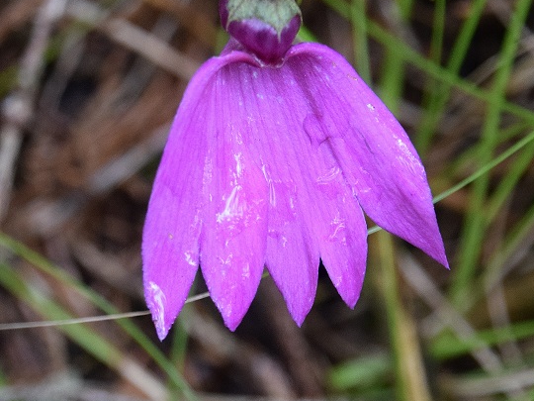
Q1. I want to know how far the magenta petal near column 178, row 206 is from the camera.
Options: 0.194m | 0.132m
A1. 0.132m

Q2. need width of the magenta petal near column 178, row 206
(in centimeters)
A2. 0.6cm

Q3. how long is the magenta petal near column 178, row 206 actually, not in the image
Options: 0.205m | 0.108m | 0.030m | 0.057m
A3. 0.030m

